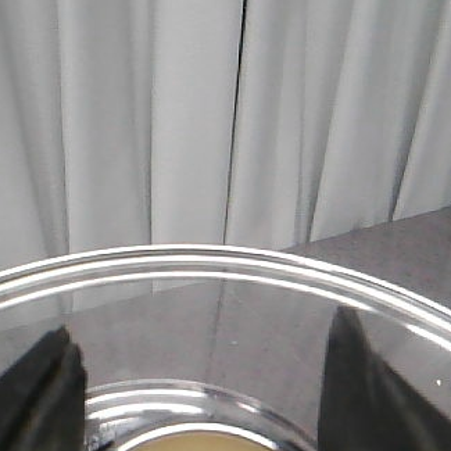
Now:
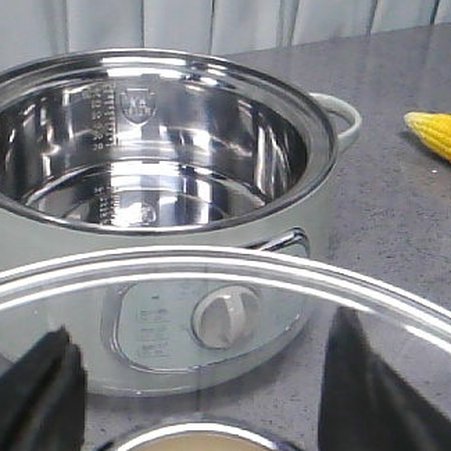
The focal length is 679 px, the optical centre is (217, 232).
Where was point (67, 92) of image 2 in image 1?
hidden
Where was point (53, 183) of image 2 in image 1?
out of view
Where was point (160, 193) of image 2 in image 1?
out of view
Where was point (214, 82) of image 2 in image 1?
hidden
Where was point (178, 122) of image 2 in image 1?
out of view
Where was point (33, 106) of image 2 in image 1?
out of view
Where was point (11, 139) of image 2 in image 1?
out of view
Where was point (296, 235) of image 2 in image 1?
out of view
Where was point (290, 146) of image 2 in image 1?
out of view
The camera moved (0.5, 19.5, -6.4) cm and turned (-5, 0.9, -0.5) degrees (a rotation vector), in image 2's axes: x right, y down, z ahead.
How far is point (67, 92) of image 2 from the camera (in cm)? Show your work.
Same point in image 1: hidden, so can't triangulate
Depth by eye ≈ 49.0 cm
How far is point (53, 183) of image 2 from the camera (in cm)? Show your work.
Same point in image 1: out of view, so can't triangulate
Depth by eye ≈ 50.4 cm
